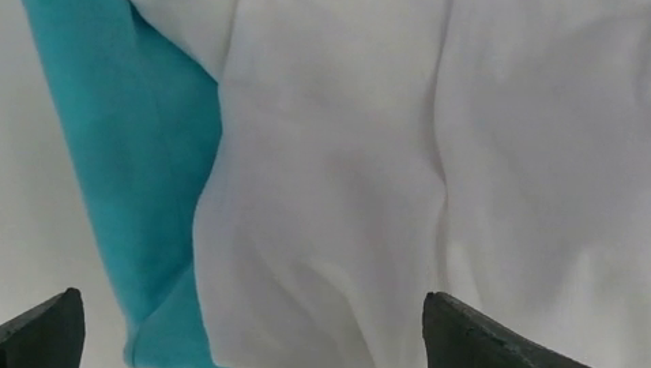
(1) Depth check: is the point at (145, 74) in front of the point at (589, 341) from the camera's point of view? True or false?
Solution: false
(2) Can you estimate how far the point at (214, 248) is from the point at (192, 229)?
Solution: 17 millimeters
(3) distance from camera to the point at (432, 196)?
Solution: 189 millimeters
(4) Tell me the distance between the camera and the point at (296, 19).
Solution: 219 millimeters
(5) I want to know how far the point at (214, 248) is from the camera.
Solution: 175 millimeters
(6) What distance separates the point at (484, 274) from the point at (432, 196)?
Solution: 30 millimeters
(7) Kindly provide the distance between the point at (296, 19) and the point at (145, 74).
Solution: 58 millimeters
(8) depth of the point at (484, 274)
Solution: 173 millimeters
